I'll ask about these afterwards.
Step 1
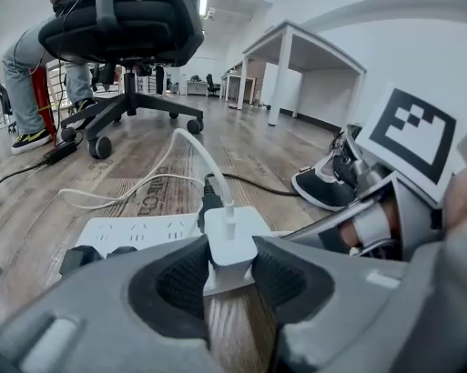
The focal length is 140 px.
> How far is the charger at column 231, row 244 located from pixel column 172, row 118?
Around 893 mm, point to point.
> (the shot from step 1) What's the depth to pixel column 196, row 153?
It's 385 mm away.
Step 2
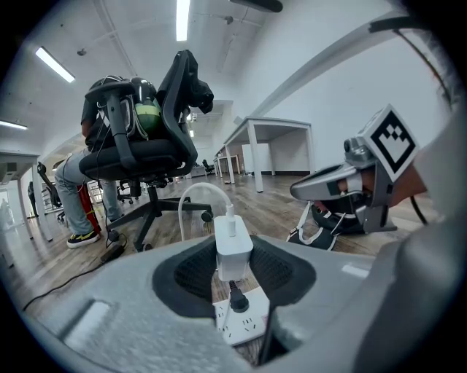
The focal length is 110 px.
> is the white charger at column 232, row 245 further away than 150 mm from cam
No
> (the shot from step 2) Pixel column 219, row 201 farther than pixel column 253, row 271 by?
Close to 912 mm.
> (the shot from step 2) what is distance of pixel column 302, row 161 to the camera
It's 1527 mm away.
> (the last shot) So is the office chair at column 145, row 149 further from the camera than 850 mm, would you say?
No
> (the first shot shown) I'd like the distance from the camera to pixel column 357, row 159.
Looks like 301 mm.
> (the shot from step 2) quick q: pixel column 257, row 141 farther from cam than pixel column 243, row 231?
Yes
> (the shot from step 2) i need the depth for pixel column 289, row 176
About 1775 mm.
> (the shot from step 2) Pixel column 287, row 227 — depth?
Its depth is about 427 mm.
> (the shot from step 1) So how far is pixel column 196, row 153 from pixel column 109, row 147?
About 260 mm apart.
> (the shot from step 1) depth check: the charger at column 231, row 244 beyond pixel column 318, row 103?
No
